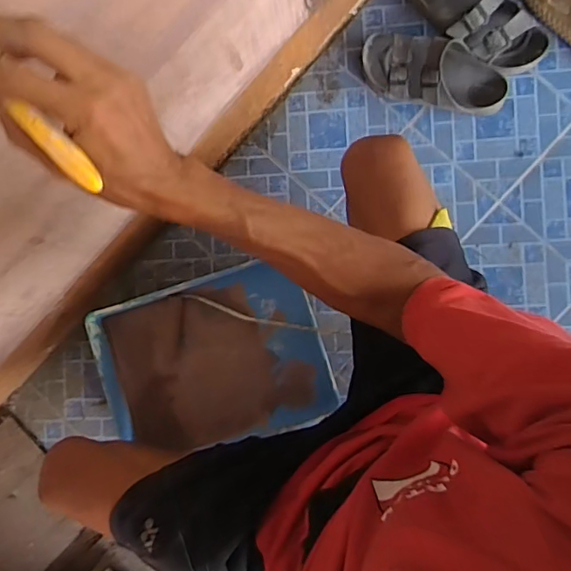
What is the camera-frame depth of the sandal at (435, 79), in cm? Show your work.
Opposite edges: (361, 58), (508, 85)
Physical size parallel to the image plane ≈ 24.8 cm
Size in pixels = √((508 - 361)² + (85 - 58)²) = 149 px
Focal length ≈ 510 px
Depth = focal length · physical size / size in pixels = 510 · 24.8 / 149 = 84.9 cm
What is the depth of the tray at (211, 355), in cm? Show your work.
Opposite edges: (104, 395), (317, 332)
Physical size parallel to the image plane ≈ 37.6 cm
Size in pixels = √((317 - 104)² + (395 - 332)²) = 222 px
Depth = focal length · physical size / size in pixels = 510 · 37.6 / 222 = 86.4 cm
